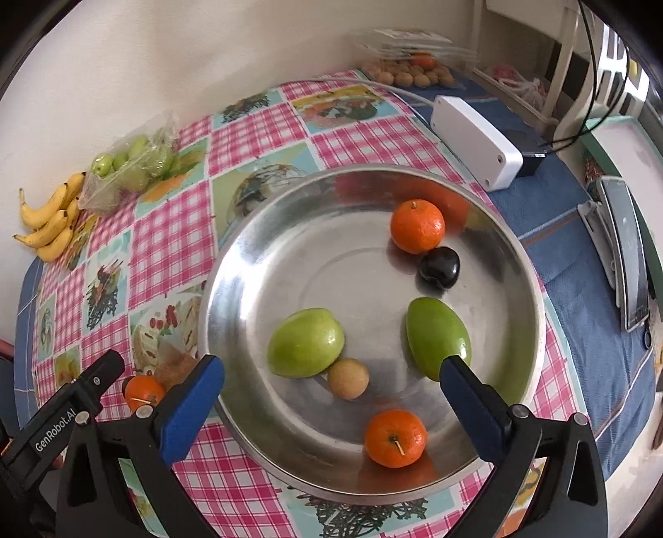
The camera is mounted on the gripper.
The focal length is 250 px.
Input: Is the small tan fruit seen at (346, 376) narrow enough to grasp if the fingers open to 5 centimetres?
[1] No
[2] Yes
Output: 2
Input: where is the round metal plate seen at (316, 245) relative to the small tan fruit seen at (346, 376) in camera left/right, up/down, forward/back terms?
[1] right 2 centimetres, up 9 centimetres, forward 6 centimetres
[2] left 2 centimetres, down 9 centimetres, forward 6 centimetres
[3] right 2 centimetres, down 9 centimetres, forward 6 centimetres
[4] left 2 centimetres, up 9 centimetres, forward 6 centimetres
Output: 4
